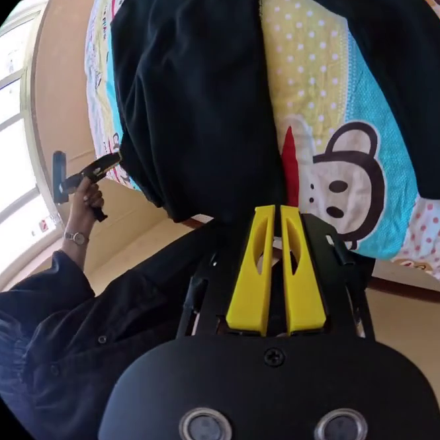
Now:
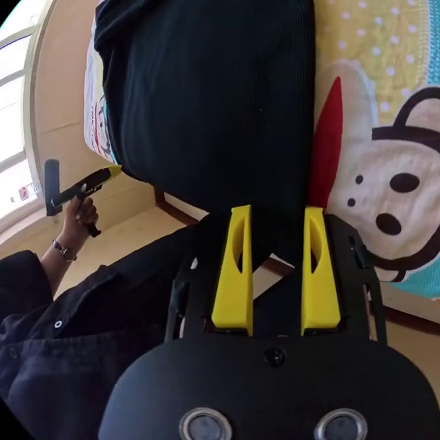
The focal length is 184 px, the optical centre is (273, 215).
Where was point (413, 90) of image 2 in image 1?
[335, 128]
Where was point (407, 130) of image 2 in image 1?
[334, 154]
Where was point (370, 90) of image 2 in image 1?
[309, 132]
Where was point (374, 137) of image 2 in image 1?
[315, 161]
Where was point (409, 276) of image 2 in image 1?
[360, 244]
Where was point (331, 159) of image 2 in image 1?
[293, 177]
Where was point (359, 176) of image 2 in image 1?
[311, 184]
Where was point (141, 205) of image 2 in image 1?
[154, 219]
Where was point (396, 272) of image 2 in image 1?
[350, 242]
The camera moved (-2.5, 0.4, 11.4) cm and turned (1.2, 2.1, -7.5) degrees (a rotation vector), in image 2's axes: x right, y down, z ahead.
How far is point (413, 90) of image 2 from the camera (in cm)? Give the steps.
Same point in image 1: (335, 128)
Lens distortion: too large to triangulate
Depth by eye ≈ 10.0 cm
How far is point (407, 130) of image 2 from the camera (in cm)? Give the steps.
Same point in image 1: (334, 154)
Lens distortion: too large to triangulate
Depth by eye ≈ 11.5 cm
